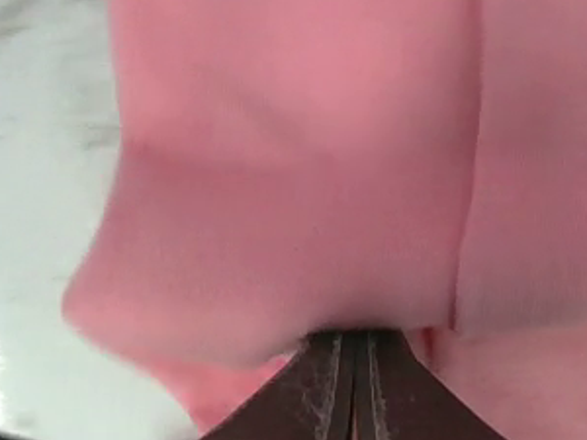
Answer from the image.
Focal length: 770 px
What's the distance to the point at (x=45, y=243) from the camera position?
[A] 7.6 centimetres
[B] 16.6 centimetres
B
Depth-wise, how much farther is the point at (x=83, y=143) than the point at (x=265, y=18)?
2.1 centimetres.
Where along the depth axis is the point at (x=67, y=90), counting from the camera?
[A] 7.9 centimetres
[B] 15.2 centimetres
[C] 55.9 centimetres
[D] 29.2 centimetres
B
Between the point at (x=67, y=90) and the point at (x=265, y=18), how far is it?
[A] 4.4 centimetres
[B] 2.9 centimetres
A
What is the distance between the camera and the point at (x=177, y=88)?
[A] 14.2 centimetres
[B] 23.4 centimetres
A
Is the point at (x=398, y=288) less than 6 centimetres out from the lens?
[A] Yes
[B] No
B
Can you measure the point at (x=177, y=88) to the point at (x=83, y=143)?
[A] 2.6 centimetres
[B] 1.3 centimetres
A
